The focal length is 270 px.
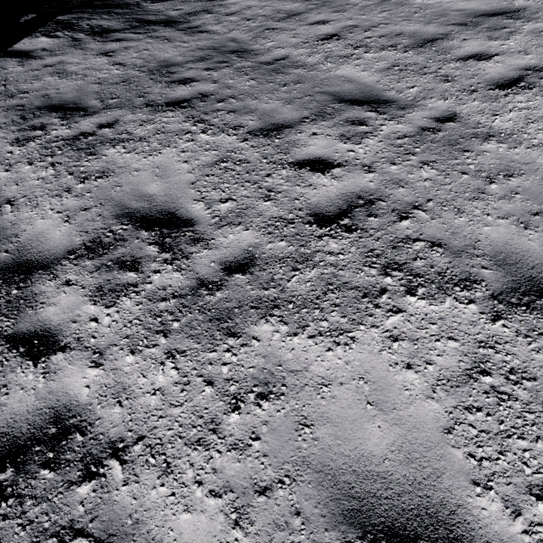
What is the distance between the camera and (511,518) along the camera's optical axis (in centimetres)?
194

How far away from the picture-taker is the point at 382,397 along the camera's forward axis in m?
2.39

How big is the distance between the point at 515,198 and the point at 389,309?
2310 mm

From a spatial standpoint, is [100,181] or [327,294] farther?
[100,181]

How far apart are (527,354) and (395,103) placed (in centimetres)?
435

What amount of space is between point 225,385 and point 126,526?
4.05ft

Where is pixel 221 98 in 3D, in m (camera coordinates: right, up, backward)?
(-0.99, 3.38, -5.32)

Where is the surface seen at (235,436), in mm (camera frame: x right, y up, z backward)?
(-313, -1430, -2354)

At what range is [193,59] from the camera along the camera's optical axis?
6.71m

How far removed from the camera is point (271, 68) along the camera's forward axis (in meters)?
6.05

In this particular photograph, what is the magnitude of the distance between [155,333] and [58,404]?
1.06 metres

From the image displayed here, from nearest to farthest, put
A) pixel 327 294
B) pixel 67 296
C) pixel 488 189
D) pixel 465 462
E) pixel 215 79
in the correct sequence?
pixel 465 462, pixel 327 294, pixel 67 296, pixel 488 189, pixel 215 79

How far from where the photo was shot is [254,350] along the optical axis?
8.84ft

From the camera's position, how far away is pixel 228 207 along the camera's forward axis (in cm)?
375

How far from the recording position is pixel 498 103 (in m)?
4.33

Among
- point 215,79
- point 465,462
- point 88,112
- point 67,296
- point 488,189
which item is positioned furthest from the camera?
point 215,79

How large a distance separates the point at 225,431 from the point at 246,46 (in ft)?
28.3

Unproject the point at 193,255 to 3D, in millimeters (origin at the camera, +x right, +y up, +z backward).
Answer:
(-968, 196, -3387)

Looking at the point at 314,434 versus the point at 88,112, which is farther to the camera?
the point at 88,112

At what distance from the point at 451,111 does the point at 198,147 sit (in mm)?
4194

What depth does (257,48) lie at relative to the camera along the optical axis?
687 cm

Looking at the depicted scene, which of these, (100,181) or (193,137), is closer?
(100,181)

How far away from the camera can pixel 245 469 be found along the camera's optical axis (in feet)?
7.32
